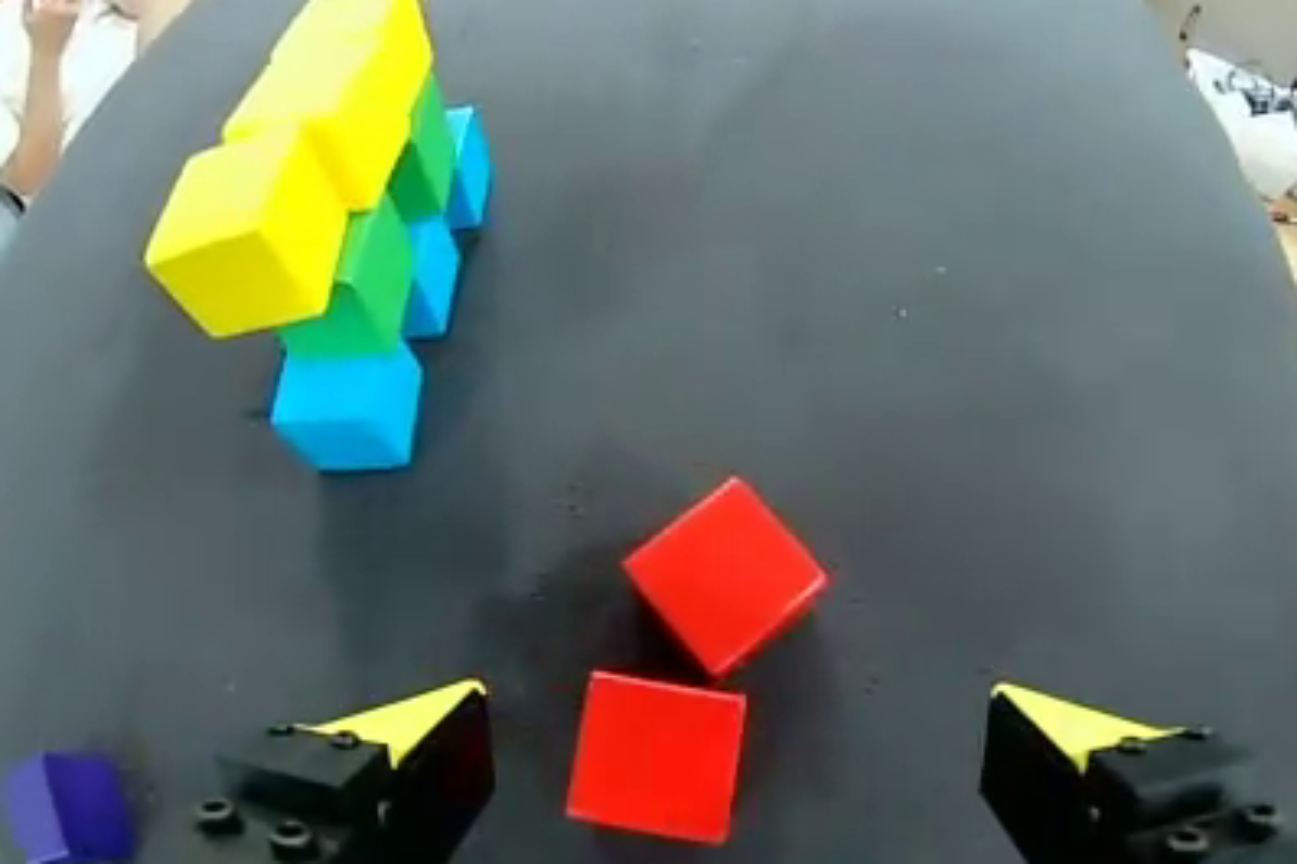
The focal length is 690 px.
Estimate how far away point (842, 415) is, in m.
0.19
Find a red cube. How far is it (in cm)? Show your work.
Pixel: (721, 575)
Opposite edges: (669, 622), (786, 528)
Span in the image = √((786 − 669)² + (622 − 528)²) = 150 px
True span ≈ 3.1 cm
Depth = focal length × true span ÷ span in the image = 690 × 3.1 ÷ 150 = 14.3 cm
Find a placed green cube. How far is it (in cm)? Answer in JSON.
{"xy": [373, 268], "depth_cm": 13.8}
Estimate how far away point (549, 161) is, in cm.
22.4
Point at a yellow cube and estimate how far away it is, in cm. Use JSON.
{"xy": [242, 249], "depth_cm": 9.9}
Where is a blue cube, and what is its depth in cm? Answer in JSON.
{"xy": [347, 405], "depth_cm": 14.6}
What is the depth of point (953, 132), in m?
0.24
